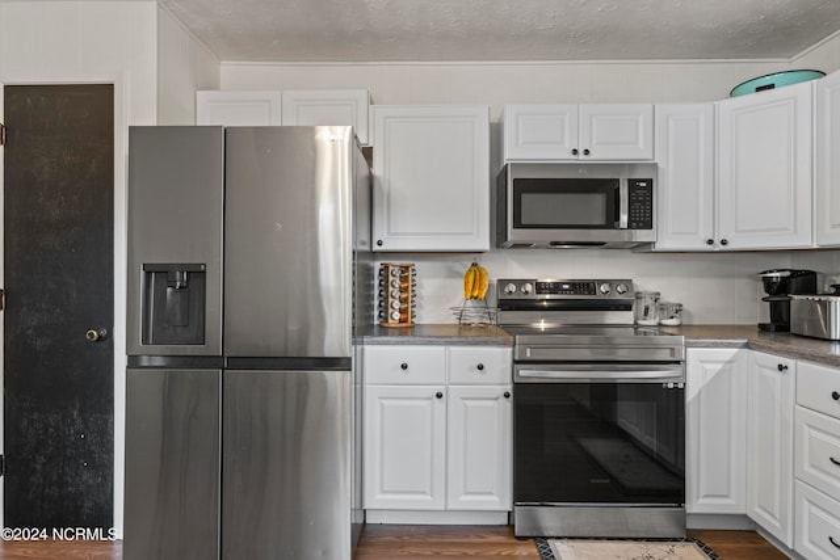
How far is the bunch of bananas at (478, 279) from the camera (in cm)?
283.0
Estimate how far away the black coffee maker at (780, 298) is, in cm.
260.0
